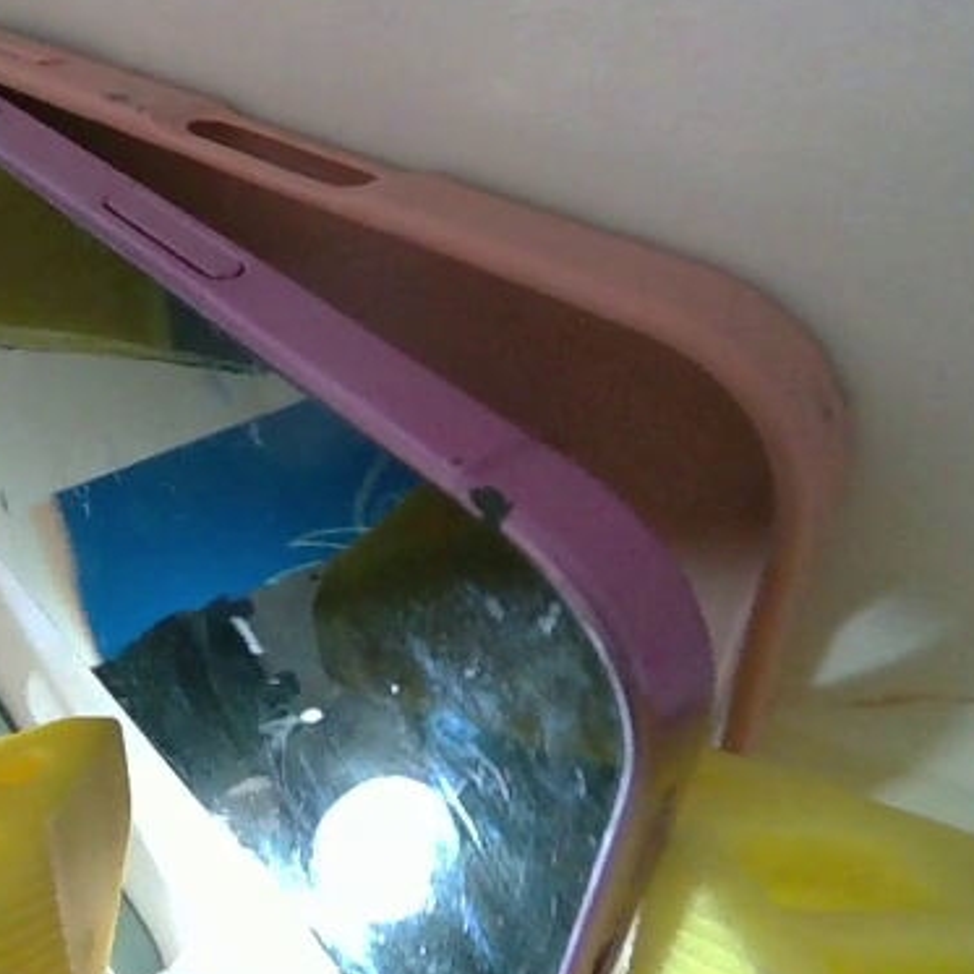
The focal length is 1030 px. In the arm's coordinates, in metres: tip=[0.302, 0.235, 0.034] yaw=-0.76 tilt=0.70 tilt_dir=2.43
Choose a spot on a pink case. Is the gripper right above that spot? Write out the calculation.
Pink case: at (651, 364)
Spot straight below the gripper: (351, 768)
Gap right in the picture ≈ 0.017 m
Gap up in the picture ≈ 0.042 m
Picture right, in the arm's axes = (cos(yaw), sin(yaw)) = (cos(-0.76), sin(-0.76)) = (0.725, -0.689)
Picture up, in the arm's axes = (-sin(yaw), cos(yaw)) = (0.689, 0.725)
Move = gap right × picture right + gap up × picture up = 0.017 × (0.725, -0.689) + 0.042 × (0.689, 0.725) = (0.041, 0.019) m
New position = tip + move = (0.302, 0.235) + (0.041, 0.019) = (0.343, 0.254) m
Distance to move = √(0.041² + 0.019²) = 0.045 m
Lined up (within 0.02 m)? 0.045 ≥ 0.02, so no
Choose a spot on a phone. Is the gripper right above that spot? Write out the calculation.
Phone: at (437, 695)
Spot straight below the gripper: (351, 768)
Gap right in the picture ≈ 0.011 m
Gap up in the picture ≈ 0.020 m
Picture right, in the arm's axes = (cos(yaw), sin(yaw)) = (cos(-0.76), sin(-0.76)) = (0.725, -0.689)
Picture up, in the arm's axes = (-sin(yaw), cos(yaw)) = (0.689, 0.725)
Move = gap right × picture right + gap up × picture up = 0.011 × (0.725, -0.689) + 0.020 × (0.689, 0.725) = (0.022, 0.007) m
New position = tip + move = (0.302, 0.235) + (0.022, 0.007) = (0.324, 0.242) m
Distance to move = √(0.022² + 0.007²) = 0.023 m
Lined up (within 0.02 m)? 0.023 ≥ 0.02, so no
